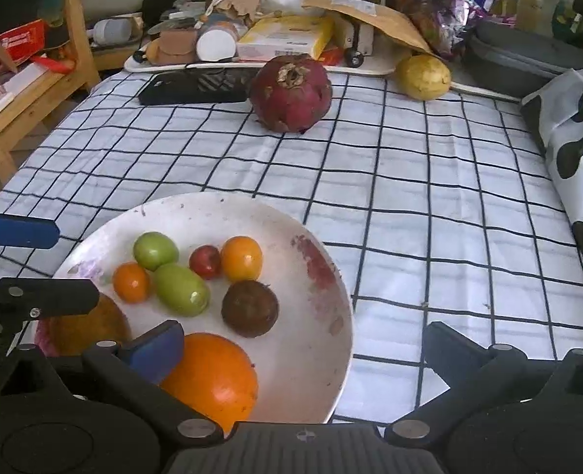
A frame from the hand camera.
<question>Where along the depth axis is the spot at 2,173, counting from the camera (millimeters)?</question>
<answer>595 mm</answer>
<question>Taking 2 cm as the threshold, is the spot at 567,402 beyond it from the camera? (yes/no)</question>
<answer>yes</answer>
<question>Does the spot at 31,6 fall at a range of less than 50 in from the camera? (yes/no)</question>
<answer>yes</answer>
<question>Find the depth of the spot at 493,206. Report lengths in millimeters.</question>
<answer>271 mm</answer>
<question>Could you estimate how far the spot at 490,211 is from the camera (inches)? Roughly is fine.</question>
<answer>11 in</answer>
